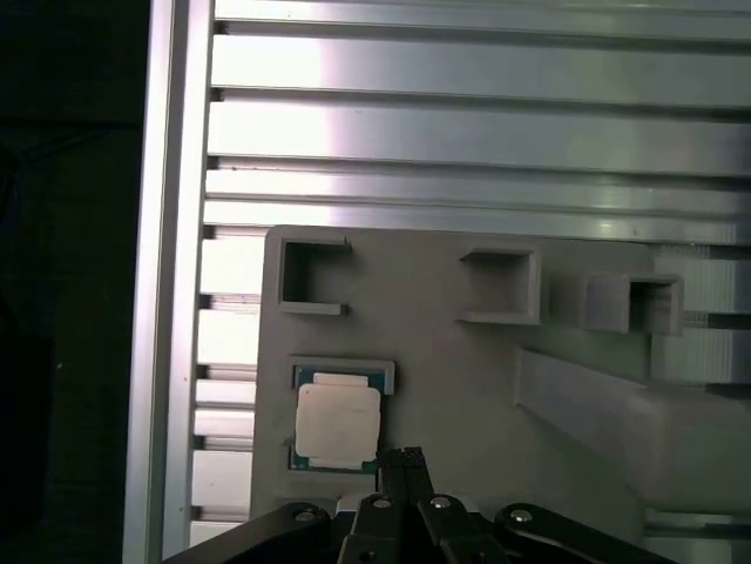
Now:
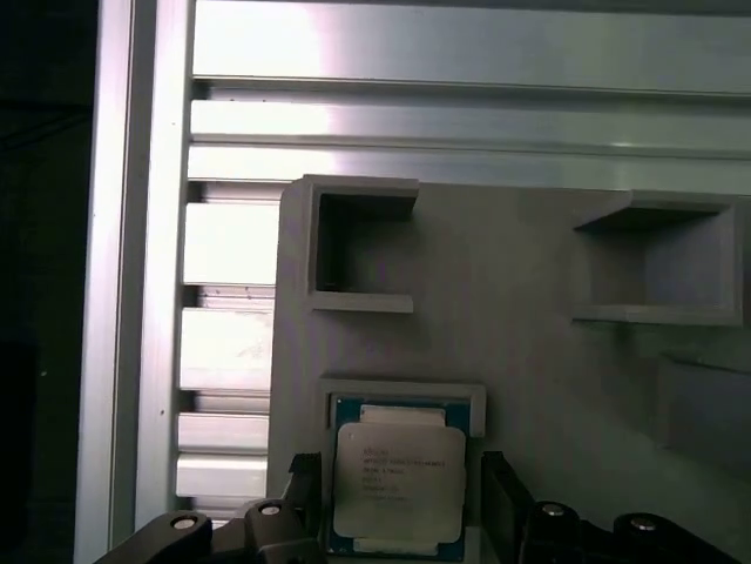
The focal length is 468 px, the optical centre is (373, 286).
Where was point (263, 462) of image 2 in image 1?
[251, 413]
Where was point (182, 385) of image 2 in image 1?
[199, 361]
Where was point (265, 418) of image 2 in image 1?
[253, 384]
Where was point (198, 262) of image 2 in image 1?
[210, 279]
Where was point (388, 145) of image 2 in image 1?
[338, 201]
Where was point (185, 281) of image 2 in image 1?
[201, 292]
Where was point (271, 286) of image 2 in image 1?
[258, 295]
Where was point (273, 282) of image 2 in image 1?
[260, 294]
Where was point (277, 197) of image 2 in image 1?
[264, 234]
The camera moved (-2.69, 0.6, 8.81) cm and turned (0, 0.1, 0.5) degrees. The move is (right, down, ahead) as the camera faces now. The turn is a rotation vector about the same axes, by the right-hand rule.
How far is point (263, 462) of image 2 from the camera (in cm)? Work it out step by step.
Match in image 1: (251, 413)
Lens distortion: small
Without the rotation = (251, 413) rotated by (0, -0.1, -0.5) degrees = (251, 414)
Shift in y = 414 - 462 = -48 px
Pixels from centre = 414 - 286 = 128 px
Depth = (focal length × move down - pixels from centre × move ahead) / shift = (468 × 0.6 - 128 × 8.81) / (-48) = (280.8 - 1127.68) / (-48) = -846.88 / (-48) = 17.6 cm
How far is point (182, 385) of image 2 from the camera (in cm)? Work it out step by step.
Match in image 1: (199, 361)
Lens distortion: small
Without the rotation = (199, 361) rotated by (0, -0.1, -0.5) degrees = (199, 363)
Shift in y = 363 - 385 = -22 px
Pixels from centre = 363 - 286 = 77 px
Depth = (focal length × move down - pixels from centre × move ahead) / shift = (468 × 0.6 - 77 × 8.81) / (-22) = (280.8 - 678.37) / (-22) = -397.57 / (-22) = 18.1 cm
